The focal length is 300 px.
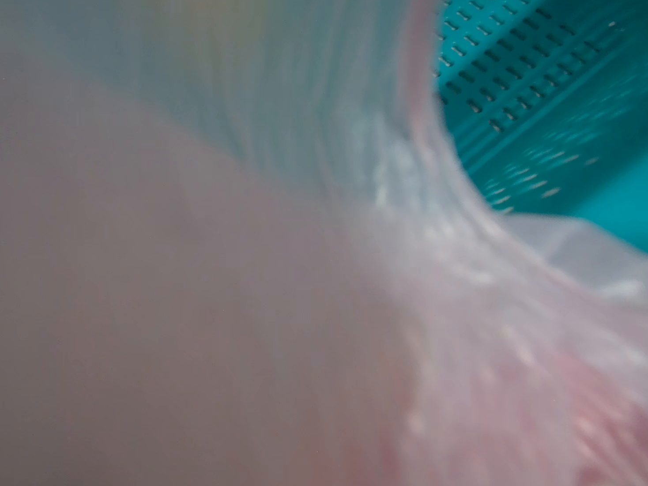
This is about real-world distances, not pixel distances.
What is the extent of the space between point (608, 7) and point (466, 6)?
0.214 ft

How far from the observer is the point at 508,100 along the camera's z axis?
17.8 cm

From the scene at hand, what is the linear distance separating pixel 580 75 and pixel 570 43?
0.018 m

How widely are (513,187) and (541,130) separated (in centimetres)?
3.2

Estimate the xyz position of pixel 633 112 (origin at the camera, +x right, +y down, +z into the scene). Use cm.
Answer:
(14.6, -5.7, 17.2)

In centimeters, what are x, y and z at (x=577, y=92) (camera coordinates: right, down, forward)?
(12.5, -6.9, 17.6)

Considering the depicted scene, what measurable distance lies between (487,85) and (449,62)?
0.025 metres

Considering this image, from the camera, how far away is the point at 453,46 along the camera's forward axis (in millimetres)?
193

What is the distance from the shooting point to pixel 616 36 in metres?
0.182

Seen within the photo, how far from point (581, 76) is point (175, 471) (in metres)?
0.262

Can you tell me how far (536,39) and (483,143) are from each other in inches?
2.55

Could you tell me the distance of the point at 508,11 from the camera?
0.641ft

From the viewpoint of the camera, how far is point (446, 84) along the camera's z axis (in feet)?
0.608

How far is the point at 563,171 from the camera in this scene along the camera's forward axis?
16.5 centimetres

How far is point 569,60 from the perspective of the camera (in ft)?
0.596

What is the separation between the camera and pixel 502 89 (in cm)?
18.1

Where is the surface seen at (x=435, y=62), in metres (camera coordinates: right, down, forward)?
(0.062, -0.095, 0.190)

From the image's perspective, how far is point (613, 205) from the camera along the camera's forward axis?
0.158 m
